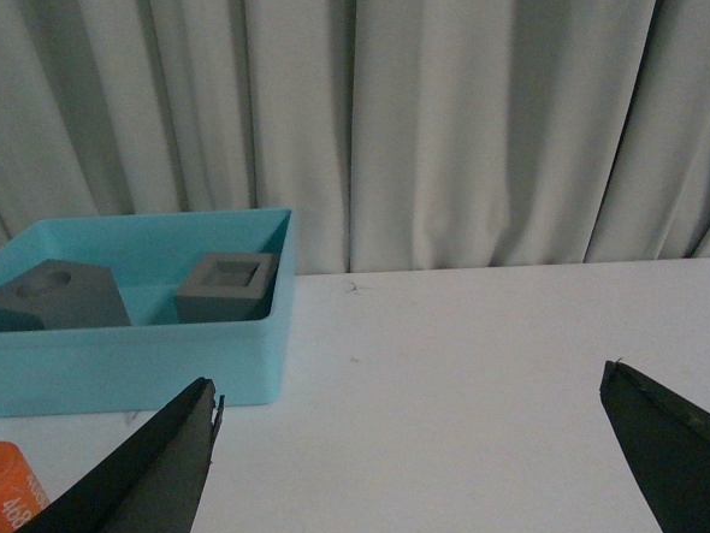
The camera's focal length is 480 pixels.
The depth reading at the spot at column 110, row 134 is 544 millimetres.
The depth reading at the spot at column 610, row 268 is 638 millimetres.
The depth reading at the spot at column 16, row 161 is 537 millimetres.
